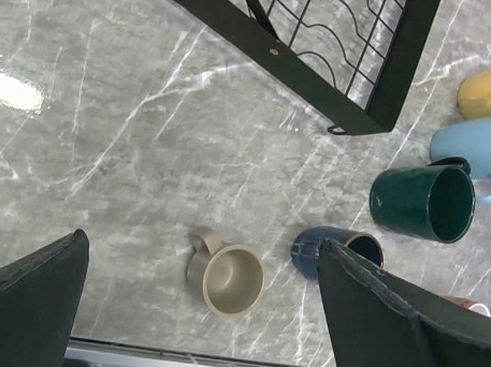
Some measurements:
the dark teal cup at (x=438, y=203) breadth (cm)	8.2
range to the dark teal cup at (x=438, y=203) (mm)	515
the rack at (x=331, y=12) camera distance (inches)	18.1
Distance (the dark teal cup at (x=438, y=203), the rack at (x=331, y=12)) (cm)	26.4
